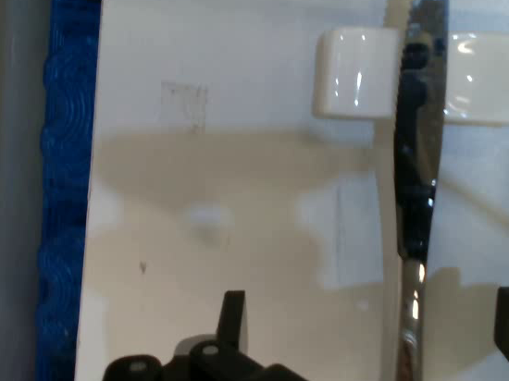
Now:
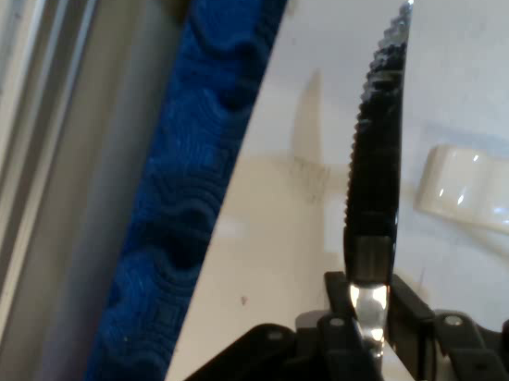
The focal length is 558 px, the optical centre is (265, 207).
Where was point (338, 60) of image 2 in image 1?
out of view
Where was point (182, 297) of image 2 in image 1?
hidden
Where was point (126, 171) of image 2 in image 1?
[26, 150]
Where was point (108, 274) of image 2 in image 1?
[35, 266]
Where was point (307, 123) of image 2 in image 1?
[167, 36]
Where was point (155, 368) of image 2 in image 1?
hidden
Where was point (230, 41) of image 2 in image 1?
out of view
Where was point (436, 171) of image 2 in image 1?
[326, 62]
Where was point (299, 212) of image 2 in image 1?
[182, 148]
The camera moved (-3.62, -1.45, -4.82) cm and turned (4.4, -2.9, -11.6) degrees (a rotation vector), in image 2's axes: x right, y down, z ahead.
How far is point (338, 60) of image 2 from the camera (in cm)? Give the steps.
Same point in image 1: out of view, so can't triangulate
Depth by eye ≈ 27.5 cm
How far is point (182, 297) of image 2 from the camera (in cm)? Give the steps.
Same point in image 1: hidden, so can't triangulate
Depth by eye ≈ 52.8 cm
